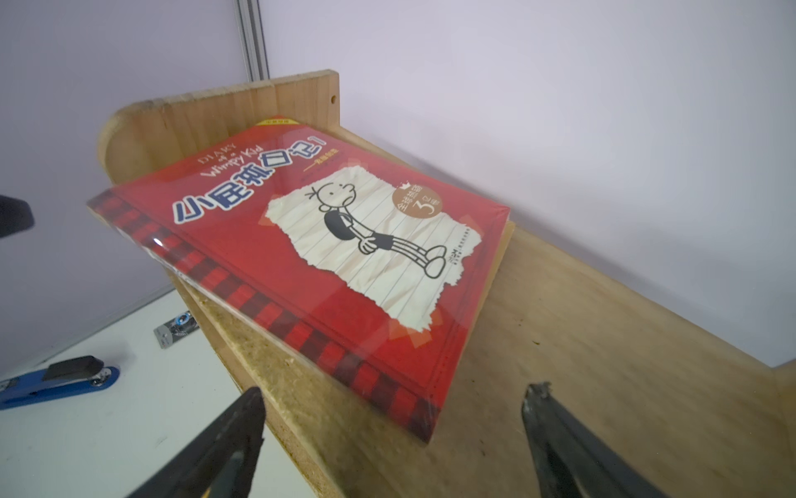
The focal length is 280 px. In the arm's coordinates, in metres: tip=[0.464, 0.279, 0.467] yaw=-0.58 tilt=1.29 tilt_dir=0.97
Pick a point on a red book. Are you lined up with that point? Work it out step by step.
Red book: at (346, 251)
Spot straight below the gripper: (389, 412)
Error right in the image ≈ -0.025 m
Error up in the image ≈ 0.072 m
Image right, in the arm's axes = (cos(yaw), sin(yaw)) = (cos(-0.58), sin(-0.58)) = (0.836, -0.548)
Image up, in the arm's axes = (-sin(yaw), cos(yaw)) = (0.548, 0.836)
Move = error right × image right + error up × image up = -0.025 × (0.836, -0.548) + 0.072 × (0.548, 0.836) = (0.019, 0.074) m
Goal = tip + move = (0.464, 0.279) + (0.019, 0.074) = (0.483, 0.353) m
Length of the move = √(0.019² + 0.074²) = 0.076 m
Lined up (within 0.02 m)? 0.076 ≥ 0.02, so no
